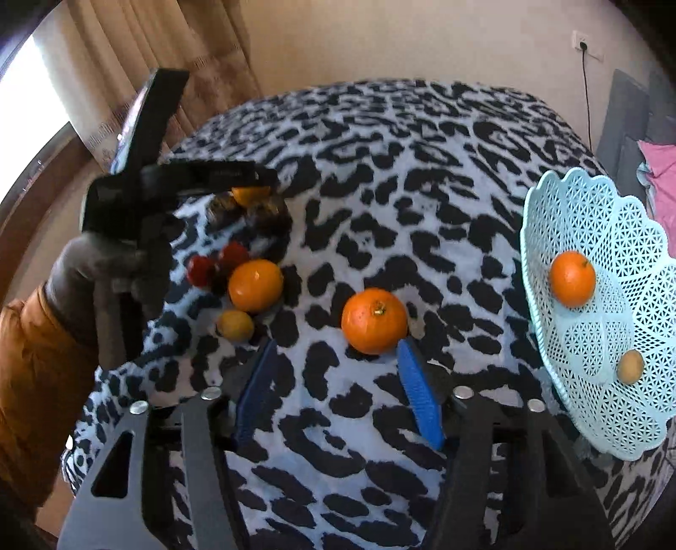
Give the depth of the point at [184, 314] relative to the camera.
20.8 centimetres
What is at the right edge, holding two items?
It is a pale blue lattice basket.
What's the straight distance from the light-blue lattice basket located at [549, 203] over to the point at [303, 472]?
25.2 centimetres
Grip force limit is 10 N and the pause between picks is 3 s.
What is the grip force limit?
10 N
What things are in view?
Orange fruits, smaller fruits, a basket, a spotted cloth, grippers, a gloved hand, a curtain, a wall socket
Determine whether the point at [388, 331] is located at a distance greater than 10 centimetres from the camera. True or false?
true
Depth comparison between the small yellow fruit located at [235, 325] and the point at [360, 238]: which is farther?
the point at [360, 238]
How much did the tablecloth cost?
Can't tell from the photo.
